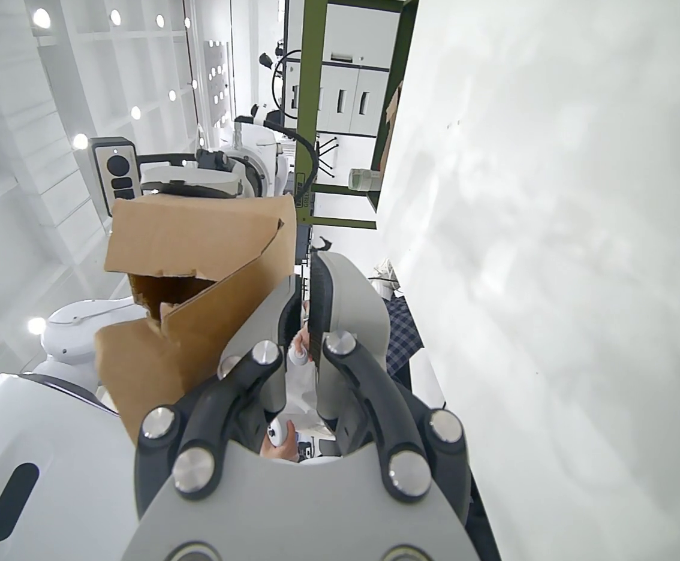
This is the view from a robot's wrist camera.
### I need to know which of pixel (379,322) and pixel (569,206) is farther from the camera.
Pixel (569,206).

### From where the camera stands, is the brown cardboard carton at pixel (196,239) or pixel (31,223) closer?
The brown cardboard carton at pixel (196,239).

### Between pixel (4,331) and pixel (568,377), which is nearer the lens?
Pixel (568,377).

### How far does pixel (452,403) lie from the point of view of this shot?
13.0 inches.

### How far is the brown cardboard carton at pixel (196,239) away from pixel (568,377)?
9.2 inches.

